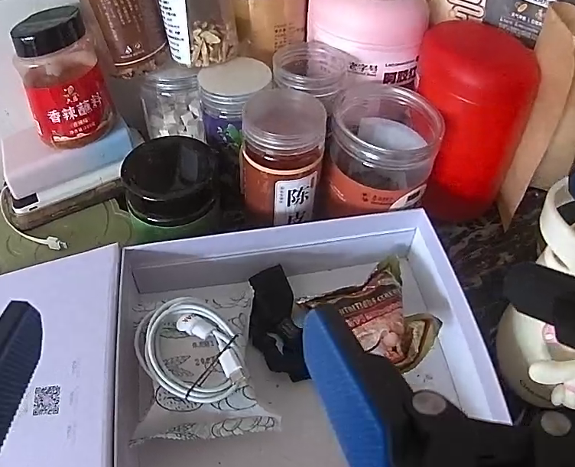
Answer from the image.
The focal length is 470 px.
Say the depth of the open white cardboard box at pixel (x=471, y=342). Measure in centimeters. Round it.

approximately 29 centimetres

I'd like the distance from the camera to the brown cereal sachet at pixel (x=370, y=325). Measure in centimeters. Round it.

approximately 30 centimetres

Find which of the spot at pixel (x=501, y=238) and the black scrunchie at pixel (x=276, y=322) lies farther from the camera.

the spot at pixel (x=501, y=238)

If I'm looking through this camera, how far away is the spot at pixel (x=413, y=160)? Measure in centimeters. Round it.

approximately 32 centimetres

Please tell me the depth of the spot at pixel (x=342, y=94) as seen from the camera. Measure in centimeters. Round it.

approximately 35 centimetres

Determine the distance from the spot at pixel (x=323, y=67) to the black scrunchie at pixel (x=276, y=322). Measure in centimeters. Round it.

approximately 20 centimetres

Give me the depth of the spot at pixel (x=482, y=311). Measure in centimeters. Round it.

approximately 36 centimetres

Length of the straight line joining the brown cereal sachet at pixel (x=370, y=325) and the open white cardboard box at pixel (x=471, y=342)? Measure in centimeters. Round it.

approximately 7 centimetres

